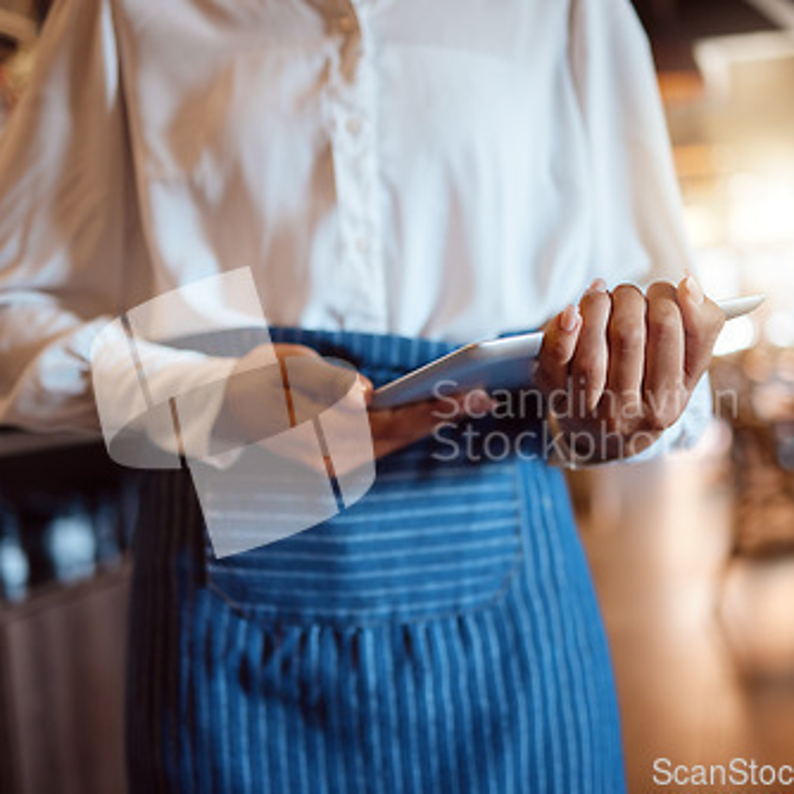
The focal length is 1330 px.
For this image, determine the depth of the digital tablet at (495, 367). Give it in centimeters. That's 76.8 centimeters.
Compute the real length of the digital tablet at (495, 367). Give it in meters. It measures roughly 0.230 meters.
